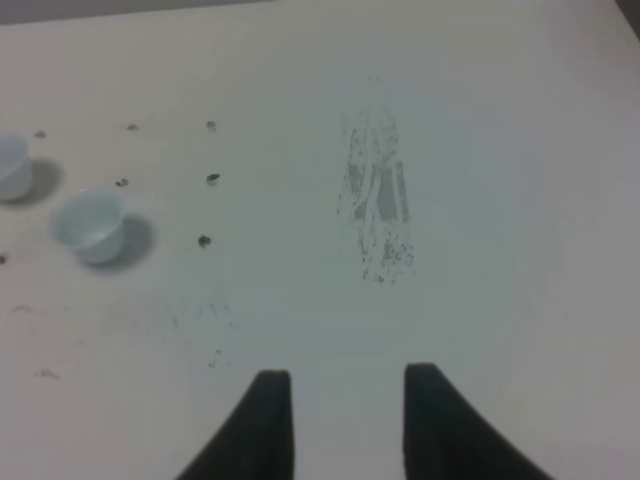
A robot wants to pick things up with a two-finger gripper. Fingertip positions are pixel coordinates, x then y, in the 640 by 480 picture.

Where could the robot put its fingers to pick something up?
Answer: [[45, 269], [153, 215]]

